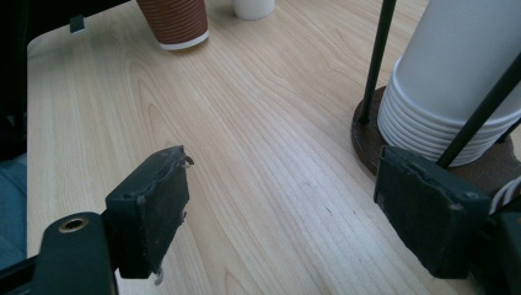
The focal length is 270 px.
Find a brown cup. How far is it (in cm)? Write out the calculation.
Location: (176, 16)
Edge pixels: (149, 25), (207, 25)
Apparent size = 207 - 149 = 58 px
Physical size ≈ 6.3 cm
Distance = focal length × physical size / apparent size = 270 × 6.3 / 58 = 29.3 cm
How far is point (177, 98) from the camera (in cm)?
27.5
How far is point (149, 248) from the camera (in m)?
0.069
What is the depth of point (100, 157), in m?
0.244
